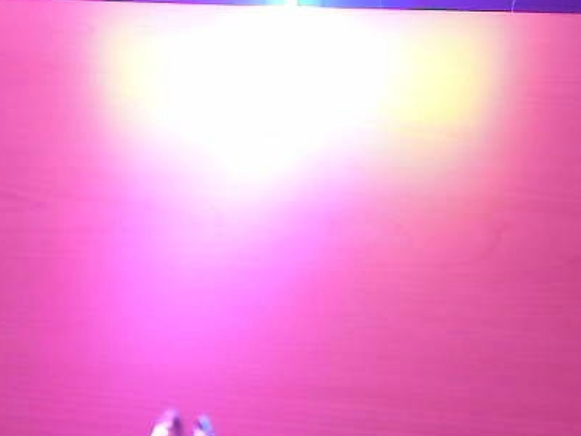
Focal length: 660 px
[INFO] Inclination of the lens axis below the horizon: 36°
